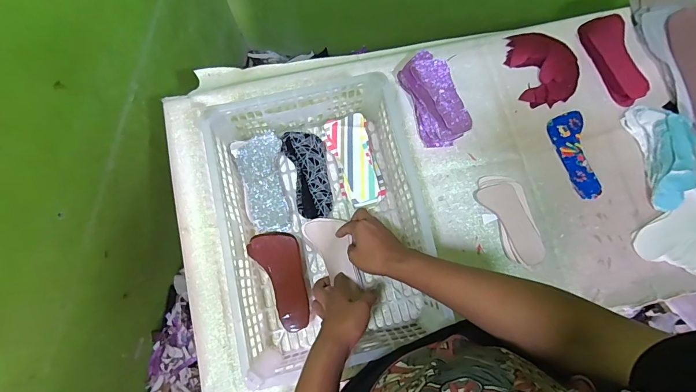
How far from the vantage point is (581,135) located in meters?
0.75

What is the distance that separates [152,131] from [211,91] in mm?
305

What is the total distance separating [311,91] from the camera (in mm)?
756

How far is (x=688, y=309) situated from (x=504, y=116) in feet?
3.84

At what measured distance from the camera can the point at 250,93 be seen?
73.3 cm

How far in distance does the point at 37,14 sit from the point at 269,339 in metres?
0.66

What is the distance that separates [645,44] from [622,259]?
17.97 inches

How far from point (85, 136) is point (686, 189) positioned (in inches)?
46.42

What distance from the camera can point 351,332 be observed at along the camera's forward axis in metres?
0.49

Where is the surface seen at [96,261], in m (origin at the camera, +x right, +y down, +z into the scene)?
(-0.570, 0.147, 0.837)

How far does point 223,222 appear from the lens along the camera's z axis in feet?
1.87

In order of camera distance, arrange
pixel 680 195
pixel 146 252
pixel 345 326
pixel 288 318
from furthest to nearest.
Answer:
pixel 146 252 → pixel 680 195 → pixel 288 318 → pixel 345 326

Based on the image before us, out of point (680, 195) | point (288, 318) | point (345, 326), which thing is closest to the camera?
point (345, 326)

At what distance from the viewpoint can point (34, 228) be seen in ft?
2.16

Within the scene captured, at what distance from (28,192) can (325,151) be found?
522 millimetres

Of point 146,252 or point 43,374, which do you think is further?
point 146,252

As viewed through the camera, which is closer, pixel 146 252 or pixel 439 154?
pixel 439 154

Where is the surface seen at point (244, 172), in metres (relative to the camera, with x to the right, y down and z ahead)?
(-0.185, -0.042, 0.662)

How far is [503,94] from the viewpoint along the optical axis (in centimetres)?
76.8

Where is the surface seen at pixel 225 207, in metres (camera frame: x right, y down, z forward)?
(-0.194, 0.019, 0.588)

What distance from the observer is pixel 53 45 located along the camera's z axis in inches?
24.94

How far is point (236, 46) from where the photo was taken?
4.667ft

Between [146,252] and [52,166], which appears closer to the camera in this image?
[52,166]
